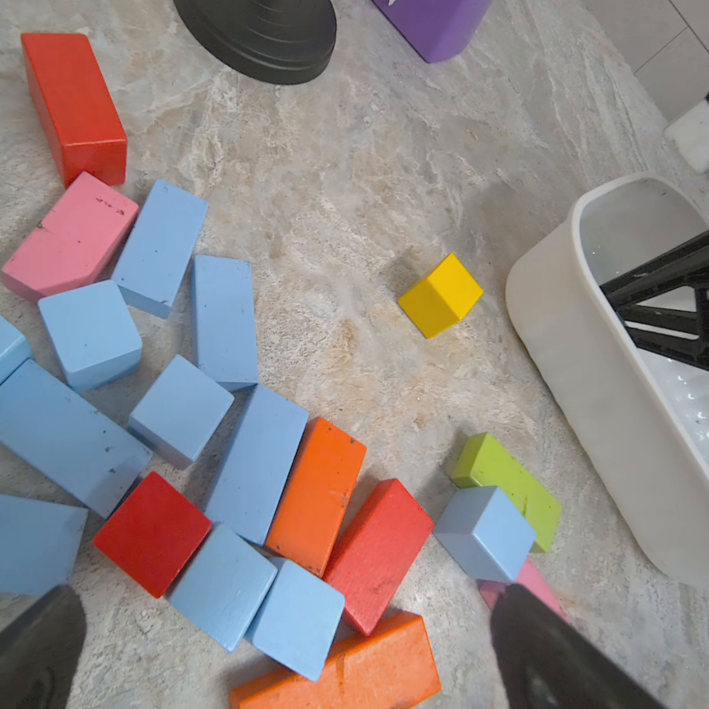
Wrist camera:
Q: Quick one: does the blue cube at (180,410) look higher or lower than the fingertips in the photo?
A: The blue cube at (180,410) is higher in the photo.
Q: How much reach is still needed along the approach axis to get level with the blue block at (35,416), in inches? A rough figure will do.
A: Roughly 3 inches ahead of the tips.
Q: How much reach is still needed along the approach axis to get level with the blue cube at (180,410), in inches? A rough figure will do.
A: Roughly 3 inches ahead of the tips.
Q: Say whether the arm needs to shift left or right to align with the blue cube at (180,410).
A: From what I can see, left.
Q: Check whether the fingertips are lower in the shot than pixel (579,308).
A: Yes.
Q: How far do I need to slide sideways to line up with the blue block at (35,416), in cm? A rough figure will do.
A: From here, 9 centimeters to the left.
